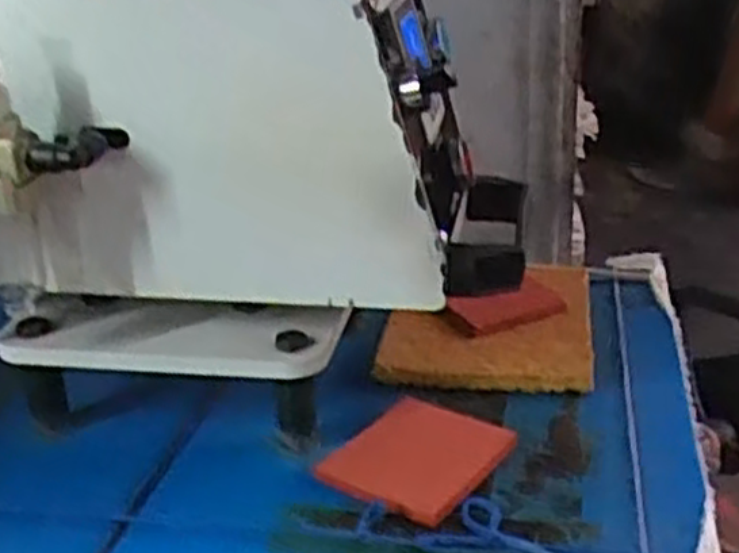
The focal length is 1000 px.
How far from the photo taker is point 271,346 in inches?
21.09

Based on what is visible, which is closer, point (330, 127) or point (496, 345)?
point (330, 127)

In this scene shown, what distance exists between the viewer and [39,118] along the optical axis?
509 mm

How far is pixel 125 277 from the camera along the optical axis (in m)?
0.540

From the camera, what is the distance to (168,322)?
549 mm

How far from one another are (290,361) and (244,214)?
83mm

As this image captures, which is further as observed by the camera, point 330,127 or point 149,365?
point 149,365

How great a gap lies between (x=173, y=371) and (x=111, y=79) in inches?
6.10

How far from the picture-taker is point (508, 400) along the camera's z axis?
606 mm

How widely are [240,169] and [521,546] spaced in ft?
0.758

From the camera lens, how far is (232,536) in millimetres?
493

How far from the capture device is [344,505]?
51.2 cm

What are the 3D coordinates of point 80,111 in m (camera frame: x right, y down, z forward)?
(-0.141, -0.080, 0.503)

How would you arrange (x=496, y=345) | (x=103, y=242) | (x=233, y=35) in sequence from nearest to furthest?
1. (x=233, y=35)
2. (x=103, y=242)
3. (x=496, y=345)

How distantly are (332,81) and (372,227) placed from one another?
74 mm

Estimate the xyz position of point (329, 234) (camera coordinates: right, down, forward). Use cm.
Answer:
(-2.0, -2.1, 51.0)

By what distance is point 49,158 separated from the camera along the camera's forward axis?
47.8 cm

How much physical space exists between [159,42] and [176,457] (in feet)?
0.726

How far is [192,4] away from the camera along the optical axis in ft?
1.533

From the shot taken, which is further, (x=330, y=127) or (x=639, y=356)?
(x=639, y=356)

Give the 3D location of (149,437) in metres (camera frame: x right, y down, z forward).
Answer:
(-0.125, 0.092, 0.566)

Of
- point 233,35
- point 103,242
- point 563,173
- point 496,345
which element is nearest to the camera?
point 233,35

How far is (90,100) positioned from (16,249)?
0.088 m
